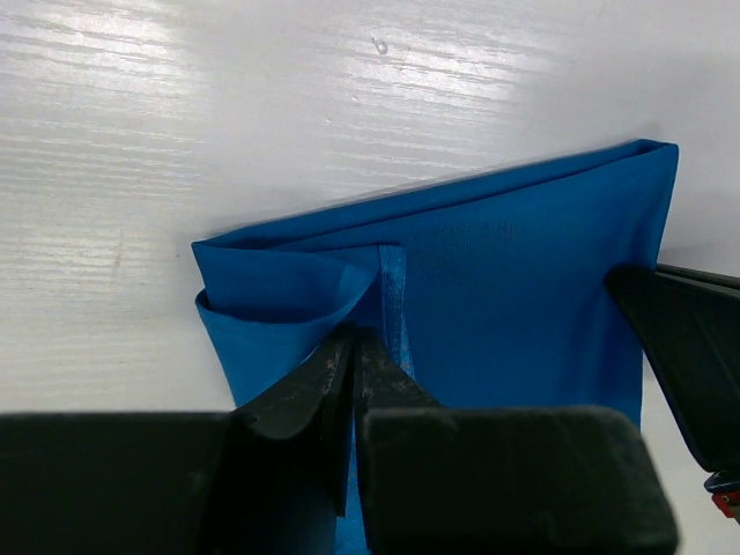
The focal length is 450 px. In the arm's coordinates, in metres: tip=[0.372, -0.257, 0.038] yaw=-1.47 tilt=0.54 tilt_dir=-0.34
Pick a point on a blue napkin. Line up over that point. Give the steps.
Blue napkin: pixel (476, 274)
Spot straight below the gripper: (349, 318)
Gap right in the picture ≈ 0.053 m
Gap up in the picture ≈ 0.007 m
Picture right, in the arm's axes = (cos(yaw), sin(yaw)) = (cos(-1.47), sin(-1.47)) = (0.101, -0.995)
Picture up, in the arm's axes = (-sin(yaw), cos(yaw)) = (0.995, 0.101)
Move = gap right × picture right + gap up × picture up = 0.053 × (0.101, -0.995) + 0.007 × (0.995, 0.101) = (0.012, -0.052) m
Target = tip + move = (0.372, -0.257) + (0.012, -0.052) = (0.384, -0.309) m
Length of the move = √(0.012² + (-0.052)²) = 0.053 m
Lined up already (within 0.02 m)? 0.053 ≥ 0.02, so no
